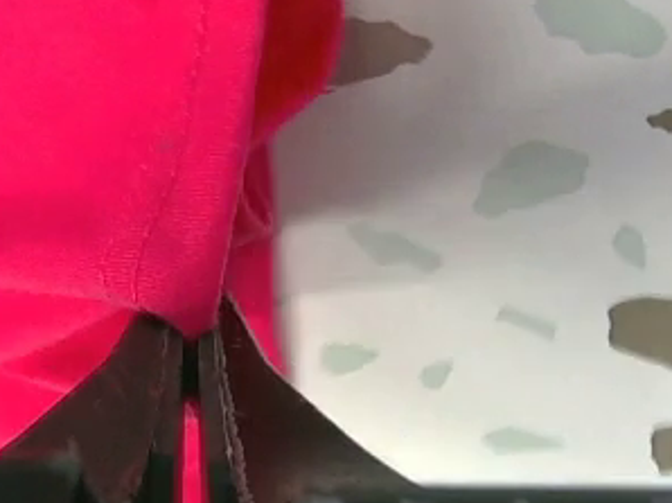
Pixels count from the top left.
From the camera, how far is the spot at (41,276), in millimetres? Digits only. 168
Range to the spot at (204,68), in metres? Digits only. 0.152
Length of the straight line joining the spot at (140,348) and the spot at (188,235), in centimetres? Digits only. 4.2
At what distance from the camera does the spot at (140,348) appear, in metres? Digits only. 0.109
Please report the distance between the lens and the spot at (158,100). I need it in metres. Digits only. 0.158
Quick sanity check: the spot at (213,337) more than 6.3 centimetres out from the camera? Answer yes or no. yes
